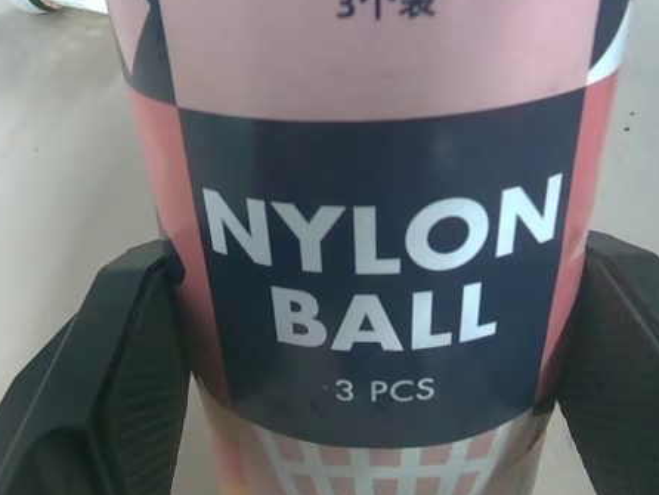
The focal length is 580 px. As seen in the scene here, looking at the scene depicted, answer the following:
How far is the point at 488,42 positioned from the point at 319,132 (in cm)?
1.8

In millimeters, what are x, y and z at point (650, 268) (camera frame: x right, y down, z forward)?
(38, 2, 70)

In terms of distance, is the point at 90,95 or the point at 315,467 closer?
the point at 315,467

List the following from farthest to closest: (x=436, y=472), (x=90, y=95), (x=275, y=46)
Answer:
(x=90, y=95), (x=436, y=472), (x=275, y=46)

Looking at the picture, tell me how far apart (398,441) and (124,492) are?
0.032 metres

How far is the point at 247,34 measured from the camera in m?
0.054

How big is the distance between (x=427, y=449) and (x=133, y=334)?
0.038 metres

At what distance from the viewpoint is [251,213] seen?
0.060 metres

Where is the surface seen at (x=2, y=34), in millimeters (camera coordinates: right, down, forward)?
(-159, -103, 271)

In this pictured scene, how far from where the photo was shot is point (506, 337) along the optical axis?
6.7cm

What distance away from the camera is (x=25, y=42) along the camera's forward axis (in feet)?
0.874

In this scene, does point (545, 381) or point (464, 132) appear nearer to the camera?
point (464, 132)

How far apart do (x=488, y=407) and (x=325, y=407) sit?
20 millimetres

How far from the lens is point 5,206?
0.200 meters

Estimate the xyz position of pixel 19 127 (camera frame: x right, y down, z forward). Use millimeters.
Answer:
(-125, -48, 227)

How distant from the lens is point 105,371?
0.199ft

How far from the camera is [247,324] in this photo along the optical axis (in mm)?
67

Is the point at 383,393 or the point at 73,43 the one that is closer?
the point at 383,393

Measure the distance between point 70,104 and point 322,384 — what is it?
0.211 meters

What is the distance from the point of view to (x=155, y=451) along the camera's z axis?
0.071 meters

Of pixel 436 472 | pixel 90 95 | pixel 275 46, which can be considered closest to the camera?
pixel 275 46

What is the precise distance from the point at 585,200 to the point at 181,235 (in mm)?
46

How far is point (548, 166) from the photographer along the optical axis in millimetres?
59
